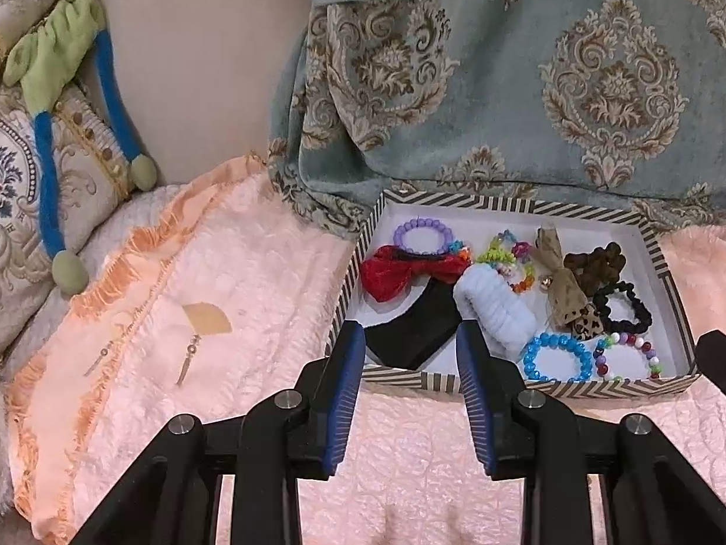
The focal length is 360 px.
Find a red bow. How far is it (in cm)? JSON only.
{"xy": [394, 276], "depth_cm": 34.6}
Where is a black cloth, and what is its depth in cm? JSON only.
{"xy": [418, 329], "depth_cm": 29.7}
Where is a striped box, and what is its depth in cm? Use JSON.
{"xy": [670, 282], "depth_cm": 30.6}
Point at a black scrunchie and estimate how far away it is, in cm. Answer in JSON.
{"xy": [623, 308], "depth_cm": 32.4}
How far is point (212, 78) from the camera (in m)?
0.502
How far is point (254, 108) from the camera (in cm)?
53.0
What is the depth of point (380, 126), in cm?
44.4
